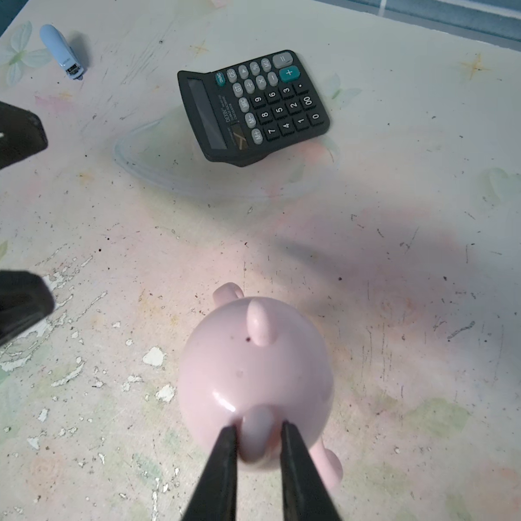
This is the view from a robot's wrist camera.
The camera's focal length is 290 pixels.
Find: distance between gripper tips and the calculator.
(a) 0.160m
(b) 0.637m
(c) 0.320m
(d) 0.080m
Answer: c
